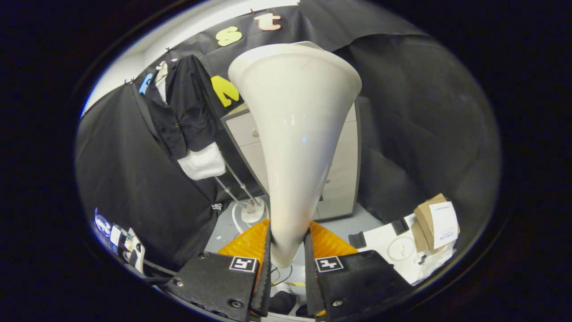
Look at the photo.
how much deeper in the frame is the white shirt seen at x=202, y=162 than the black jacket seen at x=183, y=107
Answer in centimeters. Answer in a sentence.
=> The offset in depth of the white shirt seen at x=202, y=162 relative to the black jacket seen at x=183, y=107 is 15.0 centimetres.
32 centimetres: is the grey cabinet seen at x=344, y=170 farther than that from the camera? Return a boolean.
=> true
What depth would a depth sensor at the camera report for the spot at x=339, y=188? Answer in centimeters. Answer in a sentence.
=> The spot at x=339, y=188 lies at roughly 75.2 centimetres from the camera.
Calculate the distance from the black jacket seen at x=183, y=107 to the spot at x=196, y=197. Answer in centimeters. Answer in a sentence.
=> As the crow flies, the black jacket seen at x=183, y=107 to the spot at x=196, y=197 is 134.5 centimetres.
